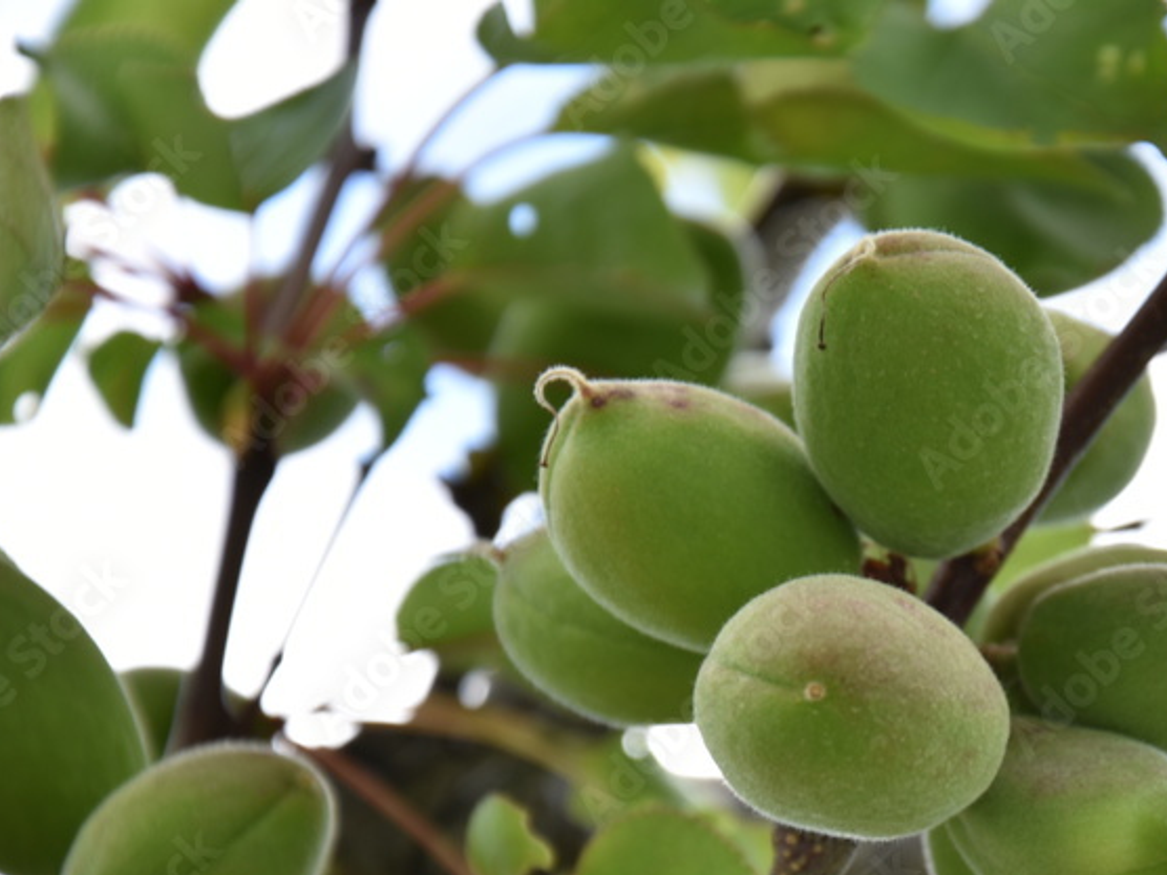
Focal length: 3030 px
Question: Between the green unripe apricot @ [928, 393] and the surface at [974, 284], what's the distance in inches?
Answer: In the real scene, the green unripe apricot @ [928, 393] and the surface at [974, 284] are separated by 0.5 inches, point to point.

Question: Looking at this photo, what's the depth of the surface at [974, 284] in inches?
Answer: The surface at [974, 284] is at a depth of 12.2 inches.

Question: What distance separates the cluster of unripe apricot @ [884, 672] from the camera in inches?
Answer: Looking through the camera, the cluster of unripe apricot @ [884, 672] is about 11.5 inches away.

